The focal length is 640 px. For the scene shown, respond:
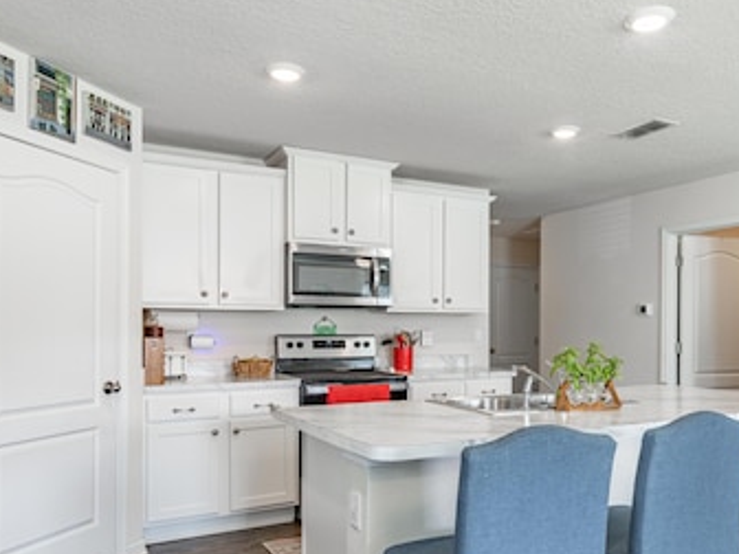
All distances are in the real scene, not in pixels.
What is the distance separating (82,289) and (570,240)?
439 centimetres

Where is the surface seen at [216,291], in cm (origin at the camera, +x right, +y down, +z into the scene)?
(-92, 10, 409)

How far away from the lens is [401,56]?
9.11ft

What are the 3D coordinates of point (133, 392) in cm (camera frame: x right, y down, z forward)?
(-121, 62, 345)

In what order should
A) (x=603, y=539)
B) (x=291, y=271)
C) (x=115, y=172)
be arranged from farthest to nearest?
1. (x=291, y=271)
2. (x=115, y=172)
3. (x=603, y=539)

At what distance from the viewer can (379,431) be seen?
1.87m

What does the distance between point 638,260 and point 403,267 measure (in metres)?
2.10

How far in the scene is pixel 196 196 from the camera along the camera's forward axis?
13.4 ft

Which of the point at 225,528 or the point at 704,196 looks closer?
the point at 225,528

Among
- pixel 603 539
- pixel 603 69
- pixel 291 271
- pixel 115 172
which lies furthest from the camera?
pixel 291 271

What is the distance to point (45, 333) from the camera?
2979 mm

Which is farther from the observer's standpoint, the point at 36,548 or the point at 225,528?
the point at 225,528

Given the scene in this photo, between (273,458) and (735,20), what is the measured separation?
3.22 meters

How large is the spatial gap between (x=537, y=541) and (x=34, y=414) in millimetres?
2348

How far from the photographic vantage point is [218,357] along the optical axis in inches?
173

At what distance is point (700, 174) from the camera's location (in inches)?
179

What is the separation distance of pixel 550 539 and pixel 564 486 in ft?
0.44

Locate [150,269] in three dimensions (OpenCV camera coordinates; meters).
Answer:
(-1.26, -0.03, 3.95)

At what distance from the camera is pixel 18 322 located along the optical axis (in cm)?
287

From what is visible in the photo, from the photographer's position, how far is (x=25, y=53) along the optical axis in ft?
9.65

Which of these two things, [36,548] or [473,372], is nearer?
[36,548]

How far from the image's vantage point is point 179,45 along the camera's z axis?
2.79 m

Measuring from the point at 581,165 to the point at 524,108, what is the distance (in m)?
1.31
